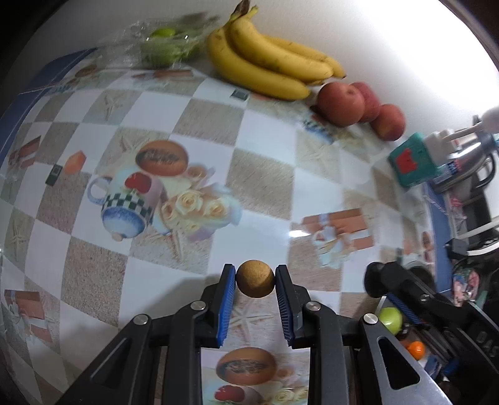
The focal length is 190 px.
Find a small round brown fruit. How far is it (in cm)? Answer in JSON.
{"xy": [255, 279], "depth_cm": 11.2}
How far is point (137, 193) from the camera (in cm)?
14.3
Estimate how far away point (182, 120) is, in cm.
17.4
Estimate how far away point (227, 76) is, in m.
0.203
